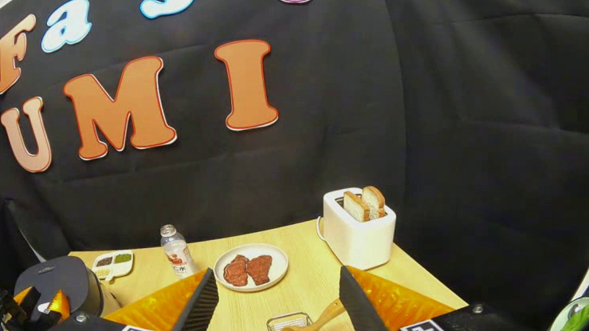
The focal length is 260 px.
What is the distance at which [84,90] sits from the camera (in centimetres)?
52.8

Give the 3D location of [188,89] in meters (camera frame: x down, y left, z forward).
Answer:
(-0.234, 0.286, 0.624)

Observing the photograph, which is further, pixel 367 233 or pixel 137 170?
pixel 137 170

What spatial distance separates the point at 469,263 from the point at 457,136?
444mm

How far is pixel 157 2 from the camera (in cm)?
51.5

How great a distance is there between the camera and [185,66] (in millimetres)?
603

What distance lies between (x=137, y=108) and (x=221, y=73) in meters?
0.261

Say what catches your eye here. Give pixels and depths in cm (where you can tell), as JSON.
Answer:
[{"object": "cooker", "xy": [57, 282]}, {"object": "small bottle", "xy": [176, 251], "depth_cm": 48.8}]

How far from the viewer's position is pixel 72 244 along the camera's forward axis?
2.074ft

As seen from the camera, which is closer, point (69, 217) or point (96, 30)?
point (96, 30)

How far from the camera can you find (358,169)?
0.825 meters

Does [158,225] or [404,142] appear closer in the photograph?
[158,225]

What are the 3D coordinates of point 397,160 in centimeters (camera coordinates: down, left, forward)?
(-1.7, -36.7, 85.9)

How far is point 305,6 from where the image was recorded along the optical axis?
637 millimetres

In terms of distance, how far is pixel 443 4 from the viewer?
52.0 centimetres

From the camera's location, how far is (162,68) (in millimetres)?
585

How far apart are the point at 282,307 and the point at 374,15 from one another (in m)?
0.975

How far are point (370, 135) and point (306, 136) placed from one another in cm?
21.9
